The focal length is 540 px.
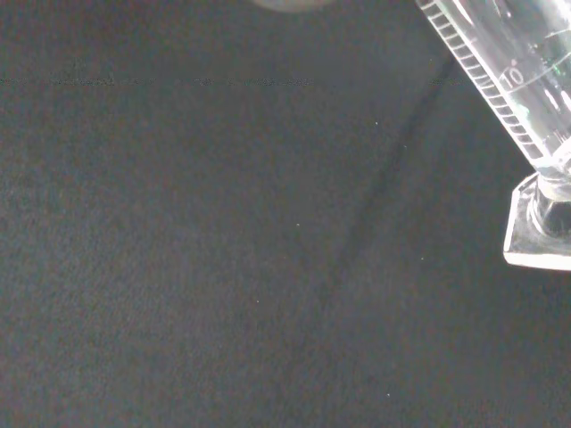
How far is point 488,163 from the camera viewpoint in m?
0.298

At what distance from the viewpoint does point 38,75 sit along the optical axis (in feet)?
0.804

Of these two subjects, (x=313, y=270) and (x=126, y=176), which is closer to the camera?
(x=126, y=176)

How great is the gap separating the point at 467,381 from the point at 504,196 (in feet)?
0.349

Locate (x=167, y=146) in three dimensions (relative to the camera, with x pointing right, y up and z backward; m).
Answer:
(-0.058, 0.033, -0.260)

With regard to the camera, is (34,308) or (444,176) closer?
(34,308)

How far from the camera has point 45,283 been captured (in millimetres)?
255

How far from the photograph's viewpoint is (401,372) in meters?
0.301

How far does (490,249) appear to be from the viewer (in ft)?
0.999

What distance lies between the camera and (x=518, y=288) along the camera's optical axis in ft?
1.021

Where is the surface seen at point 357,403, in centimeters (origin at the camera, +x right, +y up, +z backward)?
(3.8, -10.3, -29.7)

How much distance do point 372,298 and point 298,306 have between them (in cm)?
4.1

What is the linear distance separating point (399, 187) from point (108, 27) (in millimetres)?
162

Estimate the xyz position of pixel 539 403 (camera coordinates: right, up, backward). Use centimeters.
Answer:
(14.8, -11.1, -32.3)

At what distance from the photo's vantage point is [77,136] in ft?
0.824

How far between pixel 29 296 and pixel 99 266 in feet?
0.109

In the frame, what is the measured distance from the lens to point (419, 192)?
0.292 meters

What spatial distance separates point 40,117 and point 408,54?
18.0 cm

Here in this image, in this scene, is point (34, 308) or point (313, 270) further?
point (313, 270)

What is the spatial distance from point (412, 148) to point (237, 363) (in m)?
0.144

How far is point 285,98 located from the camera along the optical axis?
270mm
